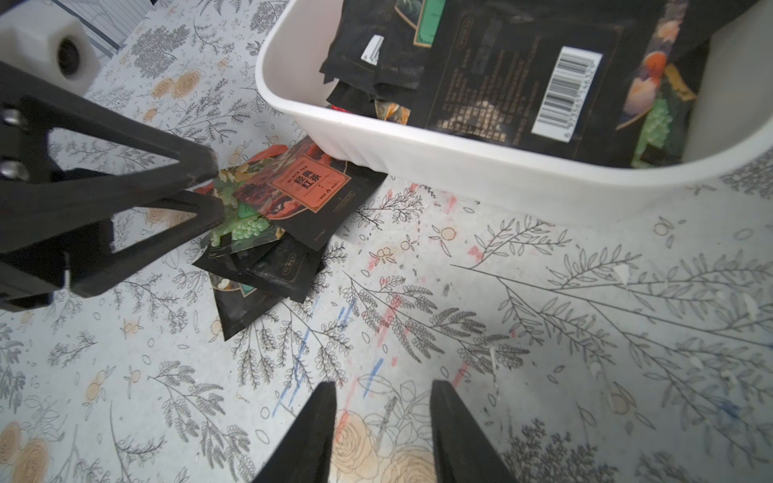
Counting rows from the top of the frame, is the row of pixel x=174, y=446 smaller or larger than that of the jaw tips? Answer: larger
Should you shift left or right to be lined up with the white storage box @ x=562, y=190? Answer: right
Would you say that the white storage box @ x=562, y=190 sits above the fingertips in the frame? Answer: yes
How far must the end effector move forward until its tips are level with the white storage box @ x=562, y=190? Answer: 44 millimetres
